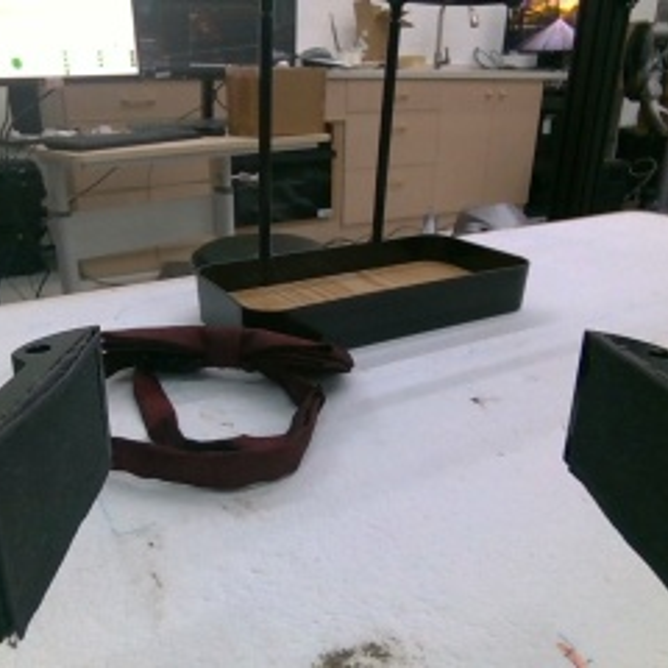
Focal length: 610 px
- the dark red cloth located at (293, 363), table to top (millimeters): 24
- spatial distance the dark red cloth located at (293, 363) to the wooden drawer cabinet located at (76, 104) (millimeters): 2367
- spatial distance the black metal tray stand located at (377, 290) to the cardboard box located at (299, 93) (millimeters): 1489
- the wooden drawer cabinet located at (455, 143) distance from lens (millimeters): 2858
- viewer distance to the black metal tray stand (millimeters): 330
